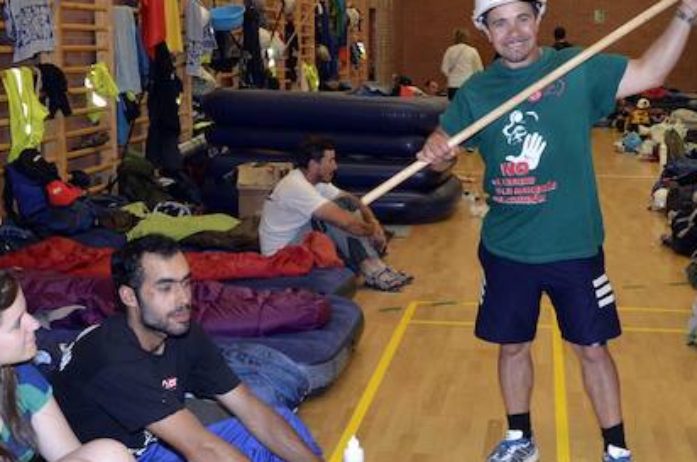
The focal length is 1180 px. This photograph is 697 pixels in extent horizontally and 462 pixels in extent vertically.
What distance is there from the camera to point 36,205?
7815 millimetres

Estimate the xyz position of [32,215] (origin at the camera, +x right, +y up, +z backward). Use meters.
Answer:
(-2.04, 0.10, -7.80)

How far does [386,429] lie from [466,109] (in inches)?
64.9

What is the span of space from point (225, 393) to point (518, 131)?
141cm

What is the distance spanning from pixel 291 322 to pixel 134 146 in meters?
5.21

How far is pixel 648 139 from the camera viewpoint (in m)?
16.8

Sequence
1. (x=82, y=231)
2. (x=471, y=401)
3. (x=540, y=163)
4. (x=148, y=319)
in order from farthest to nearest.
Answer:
(x=82, y=231) → (x=471, y=401) → (x=540, y=163) → (x=148, y=319)

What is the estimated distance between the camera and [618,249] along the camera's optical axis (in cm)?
968

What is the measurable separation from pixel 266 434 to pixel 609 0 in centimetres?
2220

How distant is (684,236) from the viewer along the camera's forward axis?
920cm

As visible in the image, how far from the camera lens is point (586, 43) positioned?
2317cm

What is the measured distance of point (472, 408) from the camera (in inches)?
219

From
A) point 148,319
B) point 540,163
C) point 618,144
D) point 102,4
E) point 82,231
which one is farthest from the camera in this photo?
point 618,144

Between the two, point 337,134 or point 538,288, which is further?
point 337,134

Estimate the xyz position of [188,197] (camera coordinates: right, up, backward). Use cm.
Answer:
(-131, 28, -982)

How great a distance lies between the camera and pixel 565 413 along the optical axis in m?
5.47

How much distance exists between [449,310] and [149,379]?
4185 millimetres

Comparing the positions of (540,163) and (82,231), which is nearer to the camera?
(540,163)

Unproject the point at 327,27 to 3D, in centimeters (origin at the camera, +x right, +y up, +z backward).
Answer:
(-31, 302, -1755)

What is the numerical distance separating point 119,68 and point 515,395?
588cm

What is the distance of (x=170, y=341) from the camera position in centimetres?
364

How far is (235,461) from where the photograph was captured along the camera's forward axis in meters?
3.50

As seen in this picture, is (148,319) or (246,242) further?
(246,242)
